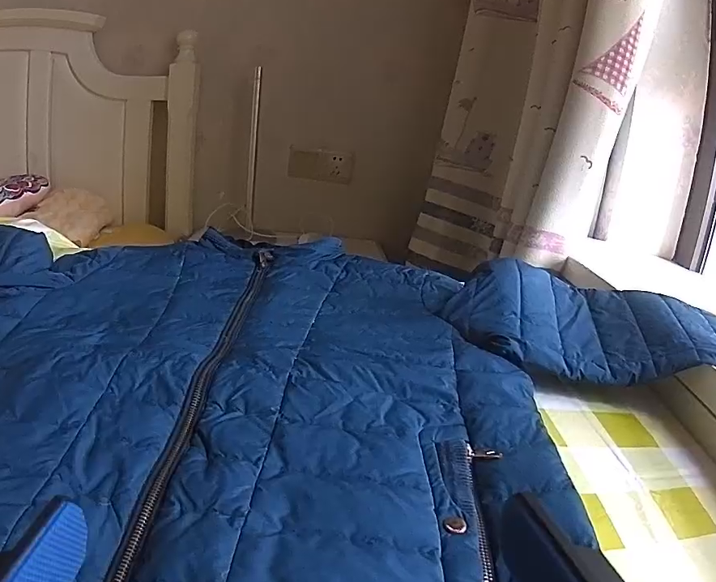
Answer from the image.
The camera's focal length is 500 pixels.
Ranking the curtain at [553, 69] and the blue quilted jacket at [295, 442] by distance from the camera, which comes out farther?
The curtain
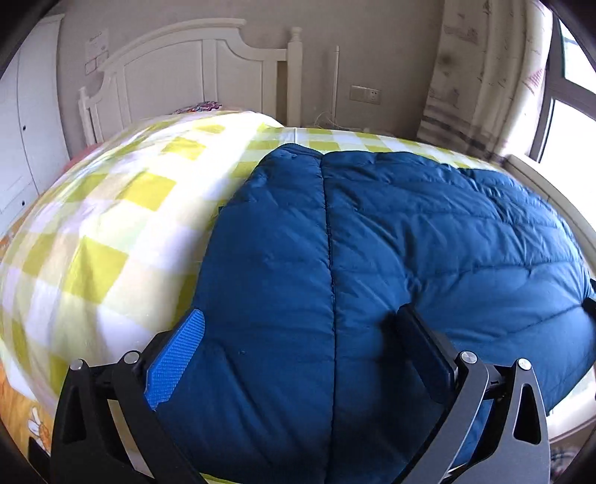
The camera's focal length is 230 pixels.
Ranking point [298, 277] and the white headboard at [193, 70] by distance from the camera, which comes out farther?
The white headboard at [193, 70]
